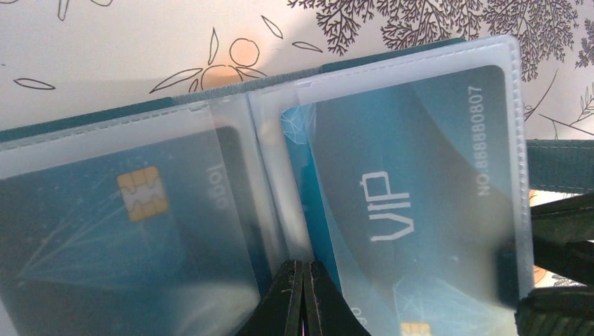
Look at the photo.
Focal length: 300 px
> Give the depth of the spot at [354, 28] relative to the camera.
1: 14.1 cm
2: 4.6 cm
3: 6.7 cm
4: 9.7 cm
4
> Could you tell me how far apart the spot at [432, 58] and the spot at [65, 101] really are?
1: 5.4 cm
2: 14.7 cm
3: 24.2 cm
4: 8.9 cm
4
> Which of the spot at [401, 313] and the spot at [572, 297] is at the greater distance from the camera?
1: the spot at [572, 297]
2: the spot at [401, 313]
2
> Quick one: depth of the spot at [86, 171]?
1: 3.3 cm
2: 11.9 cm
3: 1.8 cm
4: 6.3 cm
4
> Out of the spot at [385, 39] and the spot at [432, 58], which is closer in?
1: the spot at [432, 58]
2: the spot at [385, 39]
1
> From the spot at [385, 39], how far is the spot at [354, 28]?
1.2 cm
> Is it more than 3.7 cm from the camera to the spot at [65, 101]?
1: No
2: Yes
2
